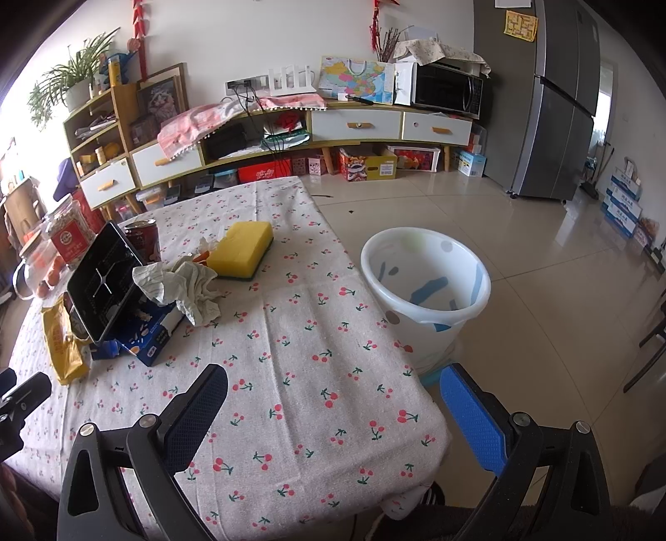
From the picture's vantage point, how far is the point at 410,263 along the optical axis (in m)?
0.43

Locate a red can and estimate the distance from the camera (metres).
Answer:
[142,239], 0.254 metres

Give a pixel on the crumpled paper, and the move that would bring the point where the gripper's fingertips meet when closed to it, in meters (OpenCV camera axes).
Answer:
[183,283], offset (-0.157, -0.046, 0.103)

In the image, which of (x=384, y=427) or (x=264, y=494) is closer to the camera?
(x=264, y=494)

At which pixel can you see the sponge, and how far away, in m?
[242, 250], 0.293 m

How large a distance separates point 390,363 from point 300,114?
1295 mm

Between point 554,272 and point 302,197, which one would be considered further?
point 554,272

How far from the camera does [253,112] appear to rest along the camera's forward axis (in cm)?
91.4

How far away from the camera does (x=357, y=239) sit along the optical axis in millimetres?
885

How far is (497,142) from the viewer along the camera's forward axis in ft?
3.79

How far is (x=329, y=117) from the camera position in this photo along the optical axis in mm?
1026

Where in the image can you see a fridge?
[554, 96]

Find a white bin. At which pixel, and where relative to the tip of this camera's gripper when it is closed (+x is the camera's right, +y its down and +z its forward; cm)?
(425, 287), offset (16.7, -4.6, 32.8)

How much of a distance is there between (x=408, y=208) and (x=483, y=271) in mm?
799

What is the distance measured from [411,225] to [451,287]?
60.8 centimetres

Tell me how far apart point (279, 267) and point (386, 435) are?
0.738 ft

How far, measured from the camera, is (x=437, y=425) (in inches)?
7.19

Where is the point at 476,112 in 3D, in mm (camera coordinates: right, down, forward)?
(822, -1050, 1045)

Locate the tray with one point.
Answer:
(102, 283)

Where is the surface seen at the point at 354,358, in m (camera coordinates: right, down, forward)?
(0.018, 0.061, 0.234)

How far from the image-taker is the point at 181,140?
0.88 meters

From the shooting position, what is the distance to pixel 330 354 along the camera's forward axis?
0.766 ft
